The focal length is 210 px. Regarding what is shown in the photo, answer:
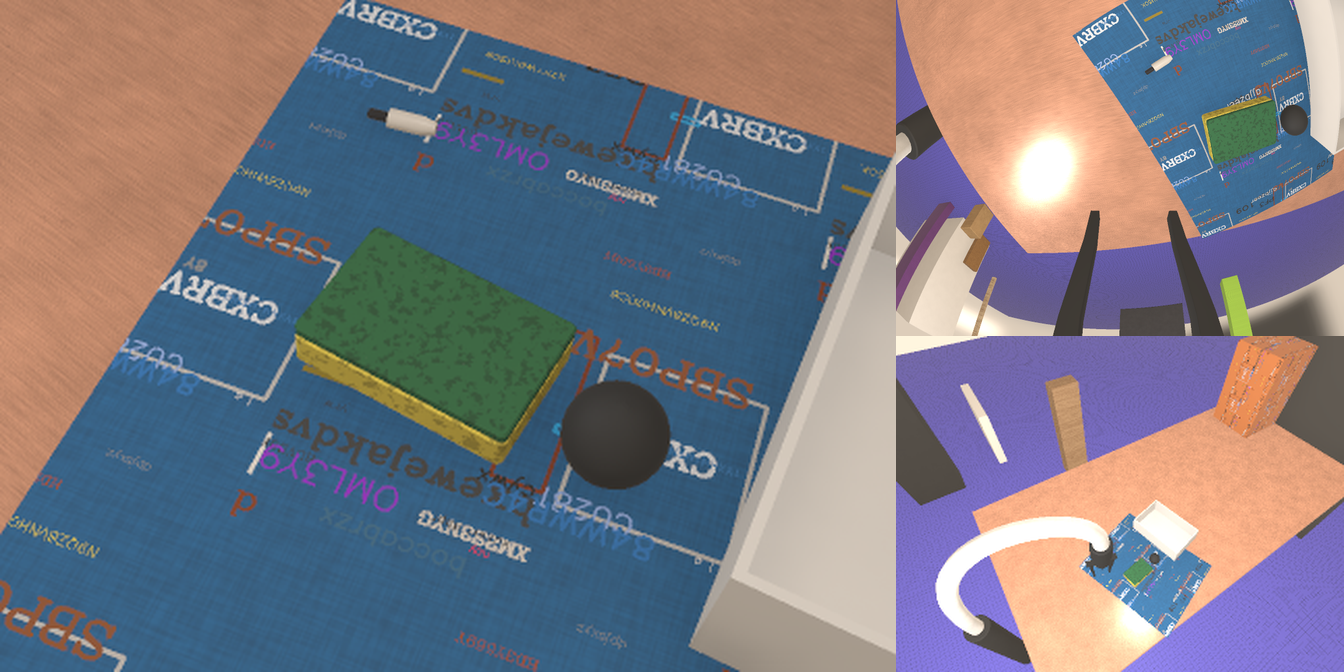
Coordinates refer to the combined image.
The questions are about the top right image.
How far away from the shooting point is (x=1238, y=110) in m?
0.223

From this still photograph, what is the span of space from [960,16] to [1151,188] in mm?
394

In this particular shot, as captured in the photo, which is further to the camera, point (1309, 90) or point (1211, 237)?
point (1211, 237)

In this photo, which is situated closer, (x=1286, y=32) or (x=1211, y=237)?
(x=1286, y=32)

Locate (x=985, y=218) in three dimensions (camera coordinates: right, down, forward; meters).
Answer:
(-0.996, 0.375, 1.278)

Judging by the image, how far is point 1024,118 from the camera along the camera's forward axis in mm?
262

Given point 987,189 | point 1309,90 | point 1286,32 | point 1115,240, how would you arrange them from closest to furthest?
point 1286,32 < point 1309,90 < point 987,189 < point 1115,240

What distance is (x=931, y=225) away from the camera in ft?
3.638

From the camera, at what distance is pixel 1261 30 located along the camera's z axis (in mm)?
176

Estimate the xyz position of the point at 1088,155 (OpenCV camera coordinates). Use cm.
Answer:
(-4.5, -1.8, 29.4)

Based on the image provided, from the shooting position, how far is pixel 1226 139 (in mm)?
241

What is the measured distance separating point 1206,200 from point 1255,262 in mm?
2138

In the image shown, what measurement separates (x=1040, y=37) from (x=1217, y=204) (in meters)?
0.379

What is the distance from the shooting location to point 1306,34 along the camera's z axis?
156 millimetres

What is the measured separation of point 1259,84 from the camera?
21.8 centimetres

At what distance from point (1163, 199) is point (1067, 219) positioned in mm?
182

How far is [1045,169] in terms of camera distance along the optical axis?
0.312 metres
